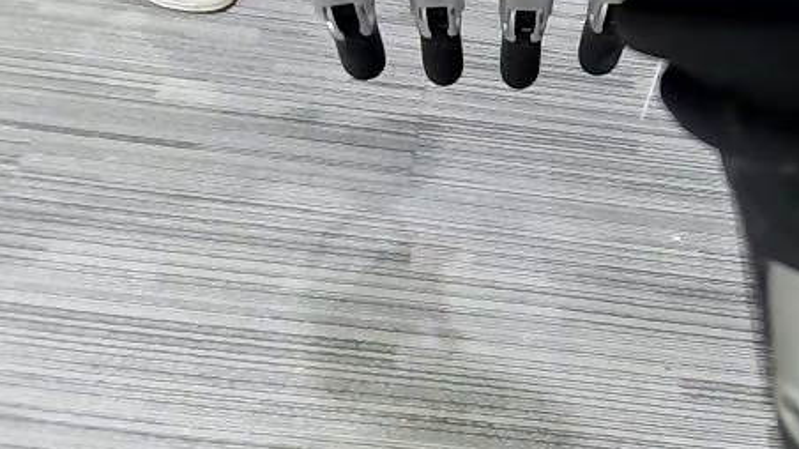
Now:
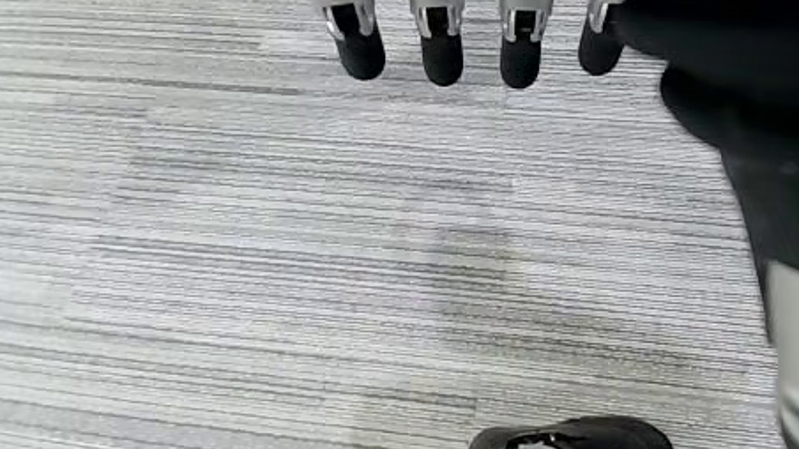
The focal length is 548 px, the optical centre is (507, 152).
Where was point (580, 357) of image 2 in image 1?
[464, 437]
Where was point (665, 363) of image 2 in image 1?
[546, 441]
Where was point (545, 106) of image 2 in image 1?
[450, 176]
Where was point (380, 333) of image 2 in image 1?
[258, 412]
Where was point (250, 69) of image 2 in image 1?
[142, 119]
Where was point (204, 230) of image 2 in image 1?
[70, 294]
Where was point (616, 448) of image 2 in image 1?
out of view
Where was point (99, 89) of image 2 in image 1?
out of view
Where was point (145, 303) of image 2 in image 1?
out of view
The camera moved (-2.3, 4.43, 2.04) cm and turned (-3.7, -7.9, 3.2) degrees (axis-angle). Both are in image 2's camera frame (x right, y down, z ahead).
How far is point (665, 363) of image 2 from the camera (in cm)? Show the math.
In image 1: (546, 441)
Lens distortion: small
With the camera's turn undone = (546, 441) rotated by (3.7, 7.9, -3.2) degrees = (636, 398)
Parallax in y = 398 − 363 = 35 px
Pixels from centre = 398 − 152 = 246 px
Depth = (focal length × move down − pixels from centre × move ahead) / parallax = (548 × 4.43 − 246 × 2.04) / 35 = (2427.64 − 501.84) / 35 = 1925.8 / 35 = 55.0 cm
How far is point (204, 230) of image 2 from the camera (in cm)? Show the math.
In image 1: (70, 294)
Lens distortion: small
With the camera's turn undone = (70, 294) rotated by (3.7, 7.9, -3.2) degrees = (194, 265)
Parallax in y = 265 − 230 = 35 px
Pixels from centre = 265 − 152 = 113 px
Depth = (focal length × move down − pixels from centre × move ahead) / parallax = (548 × 4.43 − 113 × 2.04) / 35 = (2427.64 − 230.52) / 35 = 2197.12 / 35 = 62.8 cm
